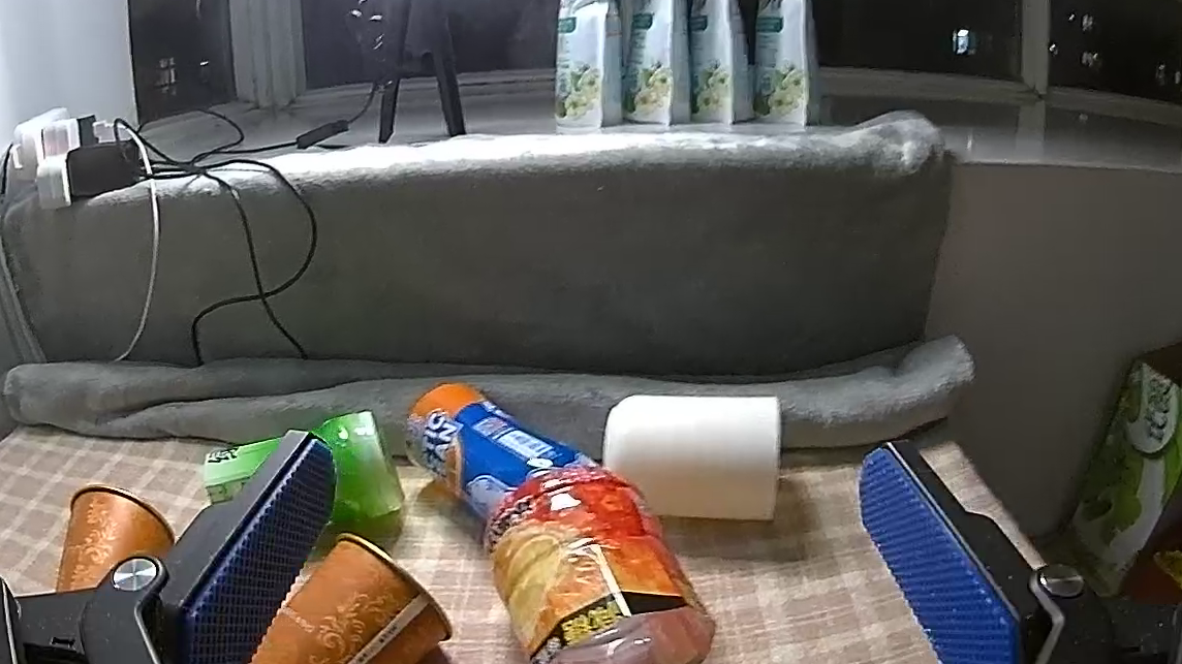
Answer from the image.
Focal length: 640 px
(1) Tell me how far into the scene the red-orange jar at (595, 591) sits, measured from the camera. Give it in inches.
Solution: Looks like 8.6 in.
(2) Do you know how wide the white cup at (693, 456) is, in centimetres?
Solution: 9.7 cm
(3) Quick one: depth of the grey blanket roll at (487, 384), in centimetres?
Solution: It's 41.7 cm away.
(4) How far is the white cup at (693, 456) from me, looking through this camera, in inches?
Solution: Roughly 12.9 in from the viewpoint.
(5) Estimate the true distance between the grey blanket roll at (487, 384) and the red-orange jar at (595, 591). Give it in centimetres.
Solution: Straight line: 21.4 cm.
